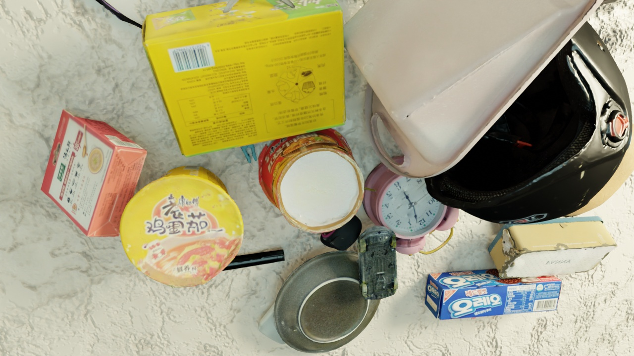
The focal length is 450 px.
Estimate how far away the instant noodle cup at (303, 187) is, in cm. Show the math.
Opposite edges: (258, 180), (363, 180)
Real size ≈ 13.7 cm
Size in pixels = 363 - 258 = 105 px
Depth = focal length · real size / size in pixels = 450 · 13.7 / 105 = 58.7 cm
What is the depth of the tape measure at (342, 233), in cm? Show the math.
Opposite edges: (322, 243), (361, 221)
Real size ≈ 6.3 cm
Size in pixels = √((361 - 322)² + (243 - 221)²) = 45 px
Depth = focal length · real size / size in pixels = 450 · 6.3 / 45 = 63.0 cm
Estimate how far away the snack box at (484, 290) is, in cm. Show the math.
Opposite edges: (425, 297), (560, 287)
Real size ≈ 21.6 cm
Size in pixels = √((560 - 425)² + (297 - 287)²) = 135 px
Depth = focal length · real size / size in pixels = 450 · 21.6 / 135 = 72.0 cm
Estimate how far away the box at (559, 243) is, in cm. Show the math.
Opposite edges: (490, 255), (614, 240)
Real size ≈ 19.3 cm
Size in pixels = √((614 - 490)² + (255 - 240)²) = 125 px
Depth = focal length · real size / size in pixels = 450 · 19.3 / 125 = 69.5 cm
